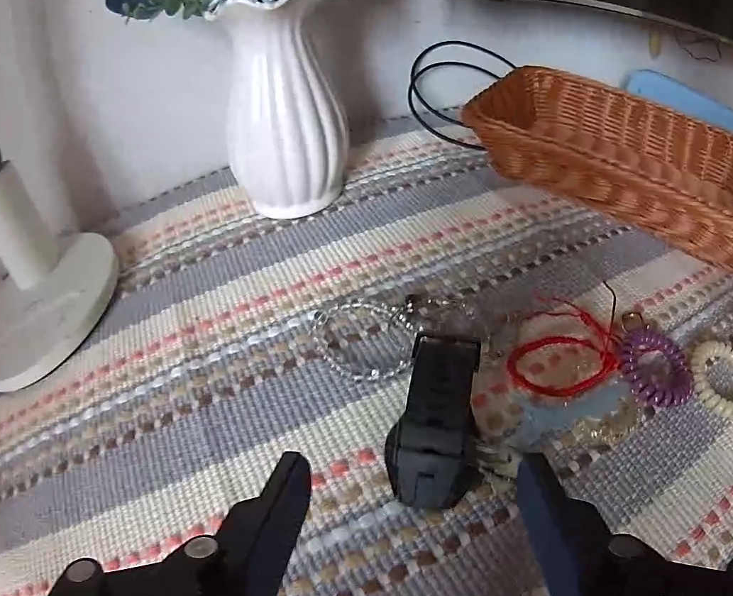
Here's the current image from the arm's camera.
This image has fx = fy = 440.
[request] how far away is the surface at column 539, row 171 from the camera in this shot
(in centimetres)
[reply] about 31.7 centimetres
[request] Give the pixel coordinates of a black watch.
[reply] column 438, row 420
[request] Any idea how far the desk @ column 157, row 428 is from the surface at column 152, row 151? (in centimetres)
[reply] about 27.8 centimetres
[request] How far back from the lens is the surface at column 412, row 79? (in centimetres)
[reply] about 42.3 centimetres
